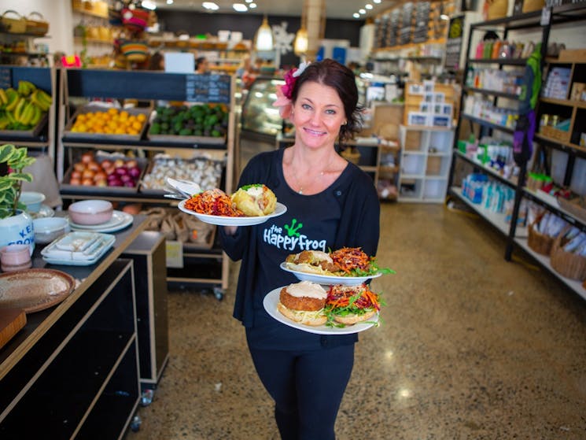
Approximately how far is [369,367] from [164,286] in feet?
4.63

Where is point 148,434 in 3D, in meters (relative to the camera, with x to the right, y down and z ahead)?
(-0.74, 1.10, 2.59)

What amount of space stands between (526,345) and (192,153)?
341 cm

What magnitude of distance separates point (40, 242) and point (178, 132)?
2016 mm

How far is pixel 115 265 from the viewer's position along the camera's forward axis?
8.00 ft

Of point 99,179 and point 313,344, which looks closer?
point 313,344

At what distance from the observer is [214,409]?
2807 millimetres

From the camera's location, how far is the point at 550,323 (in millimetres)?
3936

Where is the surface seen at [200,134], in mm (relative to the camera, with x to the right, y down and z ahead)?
(-718, -663, 3924)

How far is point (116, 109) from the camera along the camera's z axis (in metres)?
4.23

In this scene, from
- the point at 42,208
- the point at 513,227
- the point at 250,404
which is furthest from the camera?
the point at 513,227

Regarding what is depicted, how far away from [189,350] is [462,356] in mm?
1846

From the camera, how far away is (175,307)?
12.9 feet

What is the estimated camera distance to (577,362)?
3.41 m

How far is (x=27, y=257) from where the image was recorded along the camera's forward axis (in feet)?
5.97

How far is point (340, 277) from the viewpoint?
152cm

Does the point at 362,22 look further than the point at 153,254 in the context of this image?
Yes

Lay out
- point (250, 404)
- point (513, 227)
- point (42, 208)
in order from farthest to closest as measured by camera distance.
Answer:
point (513, 227), point (250, 404), point (42, 208)

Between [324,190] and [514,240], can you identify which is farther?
[514,240]

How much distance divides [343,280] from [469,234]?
4.90 metres

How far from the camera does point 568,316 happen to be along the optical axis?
4.07 metres

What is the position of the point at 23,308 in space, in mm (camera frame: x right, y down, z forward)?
(-815, 267, 1523)

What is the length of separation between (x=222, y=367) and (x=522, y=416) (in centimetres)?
179
